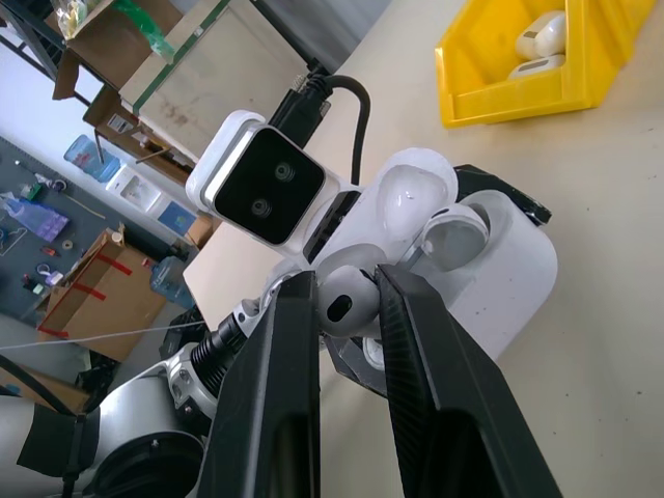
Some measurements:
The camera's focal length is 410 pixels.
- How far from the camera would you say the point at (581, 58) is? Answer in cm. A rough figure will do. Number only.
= 24
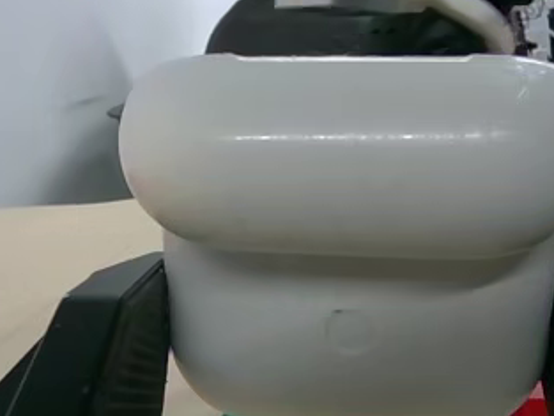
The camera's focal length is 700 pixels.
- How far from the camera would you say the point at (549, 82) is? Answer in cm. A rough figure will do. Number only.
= 8
